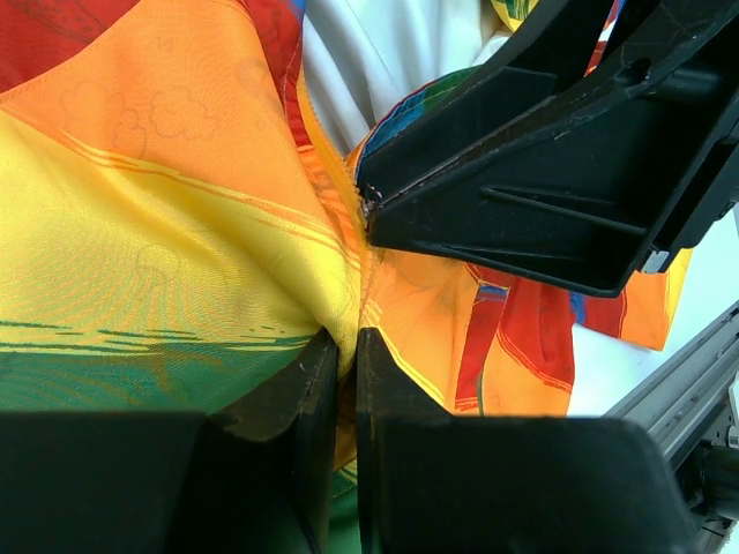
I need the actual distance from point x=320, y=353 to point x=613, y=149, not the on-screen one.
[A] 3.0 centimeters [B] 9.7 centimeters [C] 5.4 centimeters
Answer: B
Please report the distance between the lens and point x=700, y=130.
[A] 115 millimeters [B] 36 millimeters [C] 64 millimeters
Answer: A
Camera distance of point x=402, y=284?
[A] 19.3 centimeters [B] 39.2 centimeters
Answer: A
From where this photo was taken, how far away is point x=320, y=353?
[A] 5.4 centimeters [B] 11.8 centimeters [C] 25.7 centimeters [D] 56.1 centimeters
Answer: B
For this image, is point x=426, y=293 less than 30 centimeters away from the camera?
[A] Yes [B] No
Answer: A
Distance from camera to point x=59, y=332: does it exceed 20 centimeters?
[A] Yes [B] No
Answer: B
